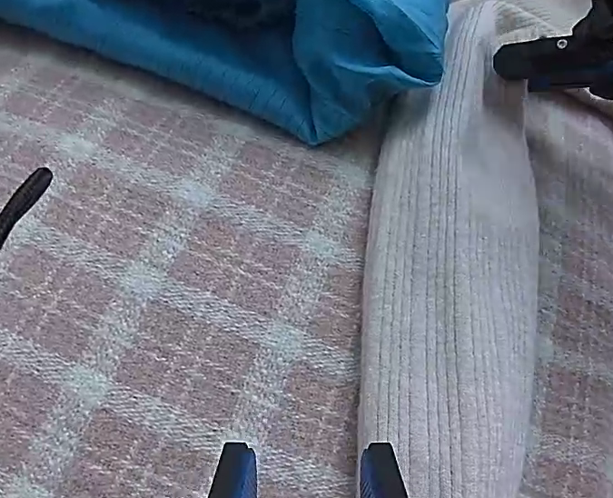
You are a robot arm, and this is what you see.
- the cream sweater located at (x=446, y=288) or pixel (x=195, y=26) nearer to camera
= cream sweater located at (x=446, y=288)
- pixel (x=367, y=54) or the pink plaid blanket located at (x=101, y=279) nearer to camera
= pink plaid blanket located at (x=101, y=279)
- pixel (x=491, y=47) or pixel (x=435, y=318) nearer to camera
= pixel (x=435, y=318)
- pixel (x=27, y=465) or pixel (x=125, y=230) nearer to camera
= pixel (x=27, y=465)
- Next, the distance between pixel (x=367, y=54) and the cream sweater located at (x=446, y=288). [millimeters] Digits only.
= 105
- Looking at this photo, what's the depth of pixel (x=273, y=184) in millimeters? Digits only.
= 237
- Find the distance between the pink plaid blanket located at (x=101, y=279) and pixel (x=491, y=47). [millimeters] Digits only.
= 236
